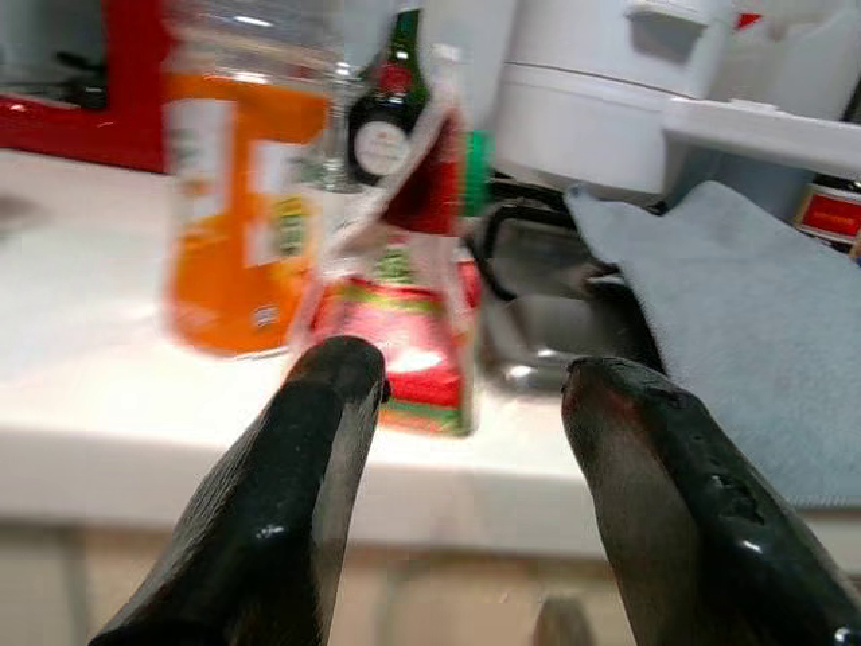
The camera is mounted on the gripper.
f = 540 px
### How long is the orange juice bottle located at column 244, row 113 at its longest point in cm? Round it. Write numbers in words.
eleven centimetres

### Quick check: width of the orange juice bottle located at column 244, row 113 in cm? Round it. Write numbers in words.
four centimetres

